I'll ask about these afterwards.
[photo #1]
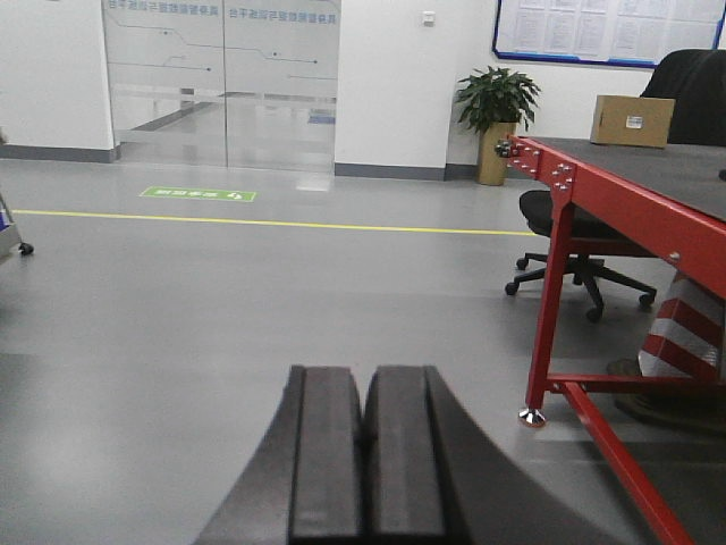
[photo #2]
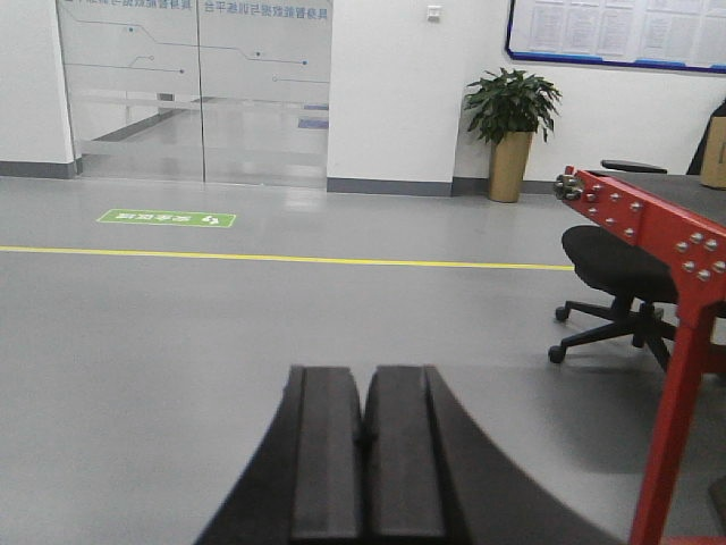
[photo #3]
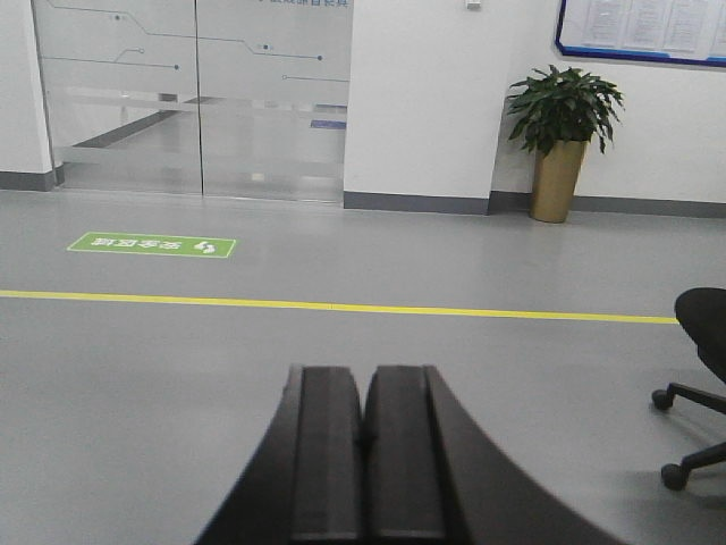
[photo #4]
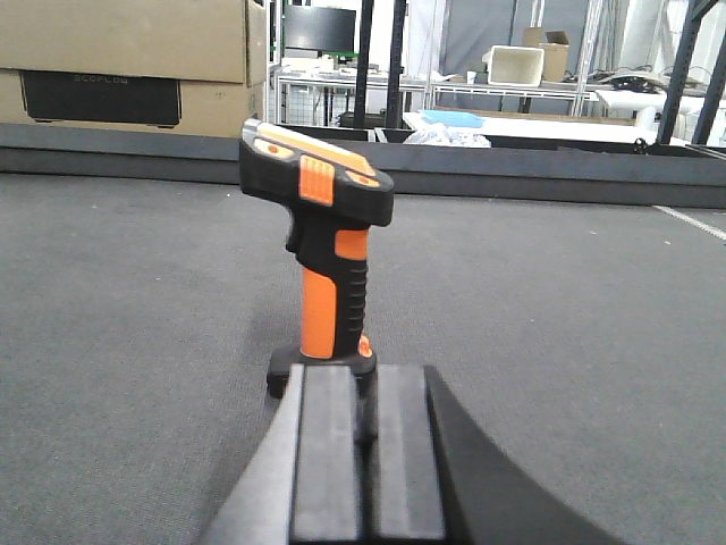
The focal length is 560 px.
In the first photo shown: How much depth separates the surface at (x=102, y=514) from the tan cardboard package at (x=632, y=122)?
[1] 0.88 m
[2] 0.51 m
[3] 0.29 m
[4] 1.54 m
2
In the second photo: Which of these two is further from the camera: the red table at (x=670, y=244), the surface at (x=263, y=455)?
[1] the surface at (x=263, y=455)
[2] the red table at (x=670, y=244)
2
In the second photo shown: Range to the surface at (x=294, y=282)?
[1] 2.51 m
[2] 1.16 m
1
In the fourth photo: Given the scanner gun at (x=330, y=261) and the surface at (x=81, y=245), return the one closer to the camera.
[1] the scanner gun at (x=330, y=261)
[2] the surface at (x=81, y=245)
1
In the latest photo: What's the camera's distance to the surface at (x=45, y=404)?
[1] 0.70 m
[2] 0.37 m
2
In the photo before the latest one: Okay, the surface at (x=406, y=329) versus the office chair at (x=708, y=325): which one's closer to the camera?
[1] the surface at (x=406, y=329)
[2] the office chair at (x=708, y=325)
2
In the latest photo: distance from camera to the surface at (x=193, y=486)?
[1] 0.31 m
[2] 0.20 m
1
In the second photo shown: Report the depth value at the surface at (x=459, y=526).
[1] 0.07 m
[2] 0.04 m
1
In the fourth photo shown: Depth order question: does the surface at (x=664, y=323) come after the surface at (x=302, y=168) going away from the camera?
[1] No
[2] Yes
2
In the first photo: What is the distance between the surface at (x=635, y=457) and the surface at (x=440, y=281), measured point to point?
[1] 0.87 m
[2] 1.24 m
2
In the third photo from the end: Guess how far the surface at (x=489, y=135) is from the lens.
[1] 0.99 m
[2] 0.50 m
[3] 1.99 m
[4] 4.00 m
4
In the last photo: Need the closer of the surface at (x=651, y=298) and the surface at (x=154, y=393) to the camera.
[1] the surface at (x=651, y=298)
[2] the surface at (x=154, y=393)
2
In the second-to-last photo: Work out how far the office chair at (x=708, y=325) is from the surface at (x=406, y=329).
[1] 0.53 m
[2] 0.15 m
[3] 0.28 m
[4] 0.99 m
4
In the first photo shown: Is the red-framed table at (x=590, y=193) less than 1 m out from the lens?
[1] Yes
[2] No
2
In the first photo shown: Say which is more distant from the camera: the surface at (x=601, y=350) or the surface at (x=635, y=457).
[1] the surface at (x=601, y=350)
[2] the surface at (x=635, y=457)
1
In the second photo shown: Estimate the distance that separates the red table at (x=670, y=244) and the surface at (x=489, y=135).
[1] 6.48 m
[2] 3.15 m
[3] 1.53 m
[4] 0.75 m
2
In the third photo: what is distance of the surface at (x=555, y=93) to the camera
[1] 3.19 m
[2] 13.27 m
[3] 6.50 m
1
